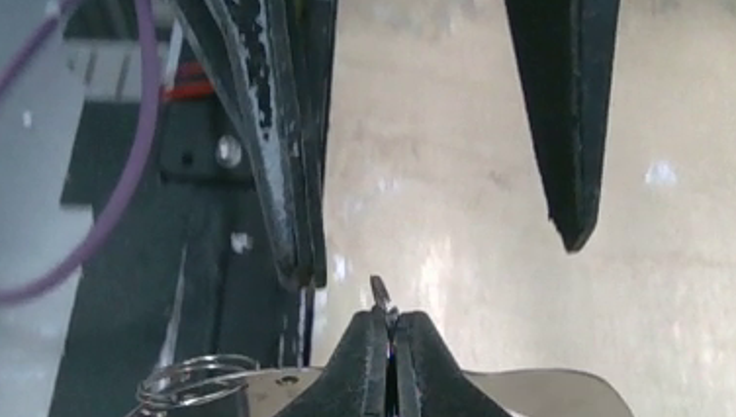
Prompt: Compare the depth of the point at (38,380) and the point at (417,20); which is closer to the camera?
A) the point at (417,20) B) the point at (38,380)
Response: B) the point at (38,380)

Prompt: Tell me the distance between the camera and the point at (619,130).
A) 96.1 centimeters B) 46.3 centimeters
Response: B) 46.3 centimeters

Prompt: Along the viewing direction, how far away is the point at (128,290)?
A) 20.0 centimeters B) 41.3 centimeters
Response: B) 41.3 centimeters

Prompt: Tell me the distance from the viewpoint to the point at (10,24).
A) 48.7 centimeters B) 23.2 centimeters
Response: A) 48.7 centimeters

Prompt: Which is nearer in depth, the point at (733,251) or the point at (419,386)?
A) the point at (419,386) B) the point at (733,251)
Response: A) the point at (419,386)

